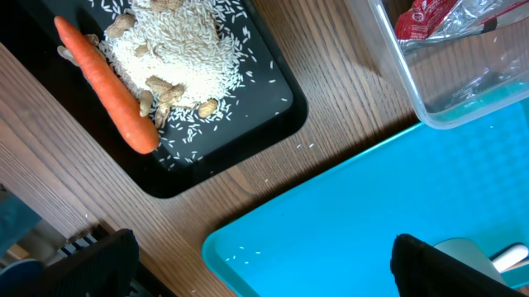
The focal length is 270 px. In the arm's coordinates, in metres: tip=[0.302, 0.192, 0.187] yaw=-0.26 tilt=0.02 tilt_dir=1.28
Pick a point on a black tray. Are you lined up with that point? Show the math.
Black tray: pixel (267, 118)
Spot straight below the gripper: (264, 100)
Error right in the picture ≈ 0.003 m
Error up in the picture ≈ -0.019 m
Picture right, in the arm's axes = (cos(yaw), sin(yaw)) = (cos(-0.26), sin(-0.26)) = (0.966, -0.257)
Picture up, in the arm's axes = (-sin(yaw), cos(yaw)) = (0.257, 0.966)
Move = error right × picture right + error up × picture up = 0.003 × (0.966, -0.257) + (-0.019) × (0.257, 0.966) = (-0.002, -0.019) m
New position = tip + move = (0.302, 0.192) + (-0.002, -0.019) = (0.300, 0.173) m
Length of the move = √((-0.002)² + (-0.019)²) = 0.019 m
Lined up (within 0.02 m)? 0.019 < 0.02, so yes
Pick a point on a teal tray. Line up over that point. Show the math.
Teal tray: pixel (434, 186)
Spot straight below the gripper: (264, 100)
Error right in the picture ≈ 0.199 m
Error up in the picture ≈ -0.099 m
Picture right, in the arm's axes = (cos(yaw), sin(yaw)) = (cos(-0.26), sin(-0.26)) = (0.966, -0.257)
Picture up, in the arm's axes = (-sin(yaw), cos(yaw)) = (0.257, 0.966)
Move = error right × picture right + error up × picture up = 0.199 × (0.966, -0.257) + (-0.099) × (0.257, 0.966) = (0.167, -0.147) m
New position = tip + move = (0.302, 0.192) + (0.167, -0.147) = (0.469, 0.045) m
Length of the move = √(0.167² + (-0.147)²) = 0.222 m
Lined up before the move (within 0.02 m)? 0.222 ≥ 0.02, so no
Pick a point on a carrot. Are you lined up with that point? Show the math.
Carrot: pixel (136, 128)
Spot straight below the gripper: (264, 100)
Error right in the picture ≈ -0.123 m
Error up in the picture ≈ -0.021 m
Picture right, in the arm's axes = (cos(yaw), sin(yaw)) = (cos(-0.26), sin(-0.26)) = (0.966, -0.257)
Picture up, in the arm's axes = (-sin(yaw), cos(yaw)) = (0.257, 0.966)
Move = error right × picture right + error up × picture up = -0.123 × (0.966, -0.257) + (-0.021) × (0.257, 0.966) = (-0.124, 0.011) m
New position = tip + move = (0.302, 0.192) + (-0.124, 0.011) = (0.178, 0.203) m
Length of the move = √((-0.124)² + 0.011²) = 0.124 m
Lined up (within 0.02 m)? 0.124 ≥ 0.02, so no
